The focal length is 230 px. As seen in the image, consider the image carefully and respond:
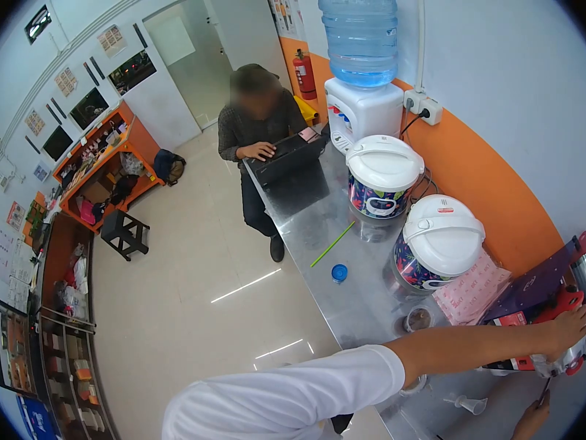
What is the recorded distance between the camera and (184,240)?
6.116ft

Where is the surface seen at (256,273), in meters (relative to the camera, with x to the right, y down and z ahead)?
(-0.288, 0.419, 1.730)

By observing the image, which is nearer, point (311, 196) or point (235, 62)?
point (311, 196)

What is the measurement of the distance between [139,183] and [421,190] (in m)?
2.798

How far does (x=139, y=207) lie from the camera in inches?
91.54

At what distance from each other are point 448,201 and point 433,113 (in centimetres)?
33.4

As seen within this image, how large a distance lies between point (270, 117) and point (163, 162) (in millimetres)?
1653

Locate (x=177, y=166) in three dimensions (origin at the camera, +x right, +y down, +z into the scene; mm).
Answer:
(-1299, -611, 2249)

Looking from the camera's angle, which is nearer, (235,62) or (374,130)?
(374,130)

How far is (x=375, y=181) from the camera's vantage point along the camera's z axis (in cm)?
66.5

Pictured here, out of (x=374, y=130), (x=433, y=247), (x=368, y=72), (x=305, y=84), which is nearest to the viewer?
(x=433, y=247)

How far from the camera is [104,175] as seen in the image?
2170 millimetres

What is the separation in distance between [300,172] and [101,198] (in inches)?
117.28

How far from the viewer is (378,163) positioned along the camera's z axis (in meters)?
0.672

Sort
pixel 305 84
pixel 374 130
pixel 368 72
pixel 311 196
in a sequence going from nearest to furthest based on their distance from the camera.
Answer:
1. pixel 368 72
2. pixel 374 130
3. pixel 311 196
4. pixel 305 84

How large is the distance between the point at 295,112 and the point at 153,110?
1.897m

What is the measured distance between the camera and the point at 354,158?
70.0 centimetres

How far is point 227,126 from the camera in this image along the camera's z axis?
1.091 m

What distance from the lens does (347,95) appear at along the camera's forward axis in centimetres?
74.0

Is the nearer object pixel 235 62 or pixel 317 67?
pixel 317 67

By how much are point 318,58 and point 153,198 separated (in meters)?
2.357

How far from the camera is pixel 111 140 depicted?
5.483ft

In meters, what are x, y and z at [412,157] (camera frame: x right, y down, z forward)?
(0.391, -0.204, 0.639)
